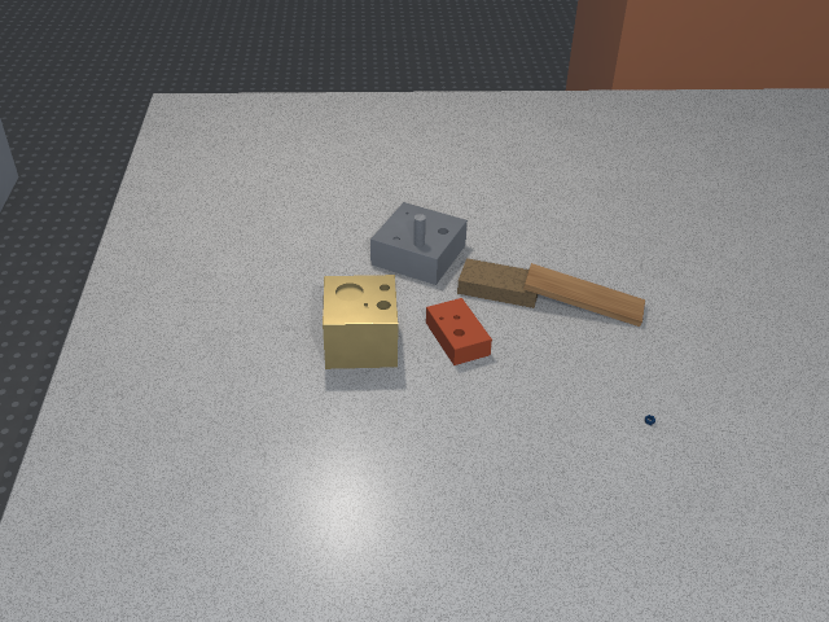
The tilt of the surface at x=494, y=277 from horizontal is 0 degrees.
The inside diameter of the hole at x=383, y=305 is 0.6 in.
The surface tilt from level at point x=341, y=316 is 1 degree.
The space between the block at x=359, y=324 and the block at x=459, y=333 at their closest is 1.4 in.
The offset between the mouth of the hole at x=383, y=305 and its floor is 0.4 in.
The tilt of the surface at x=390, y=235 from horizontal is 2 degrees.
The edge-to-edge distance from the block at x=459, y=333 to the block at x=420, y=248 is 2.3 in.
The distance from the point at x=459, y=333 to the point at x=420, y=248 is 5.5 in.
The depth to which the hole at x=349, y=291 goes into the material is 0.2 in.
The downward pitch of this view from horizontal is 40 degrees.
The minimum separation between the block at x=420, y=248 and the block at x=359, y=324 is 3.1 in.
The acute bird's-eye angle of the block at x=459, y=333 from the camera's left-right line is 67 degrees.
